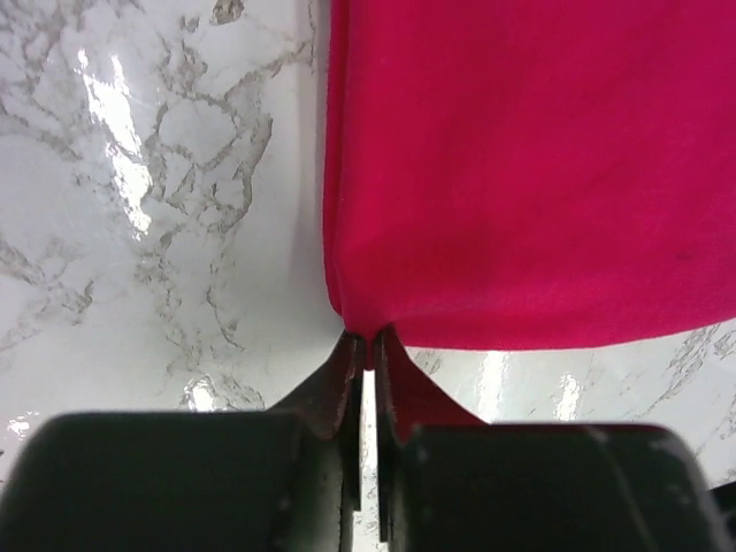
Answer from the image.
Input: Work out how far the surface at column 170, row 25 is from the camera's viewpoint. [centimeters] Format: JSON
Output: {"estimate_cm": 9.8}
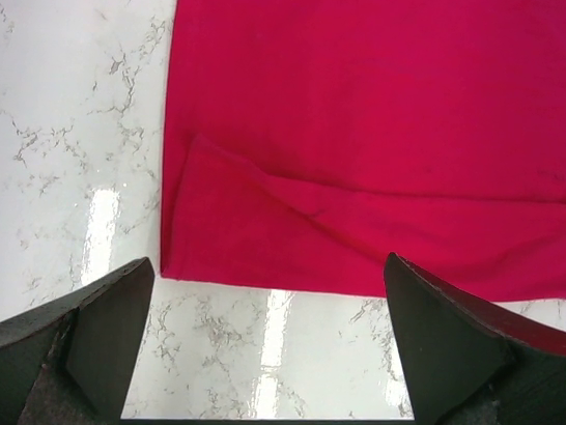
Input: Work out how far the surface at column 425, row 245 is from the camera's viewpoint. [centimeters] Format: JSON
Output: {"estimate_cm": 39.0}
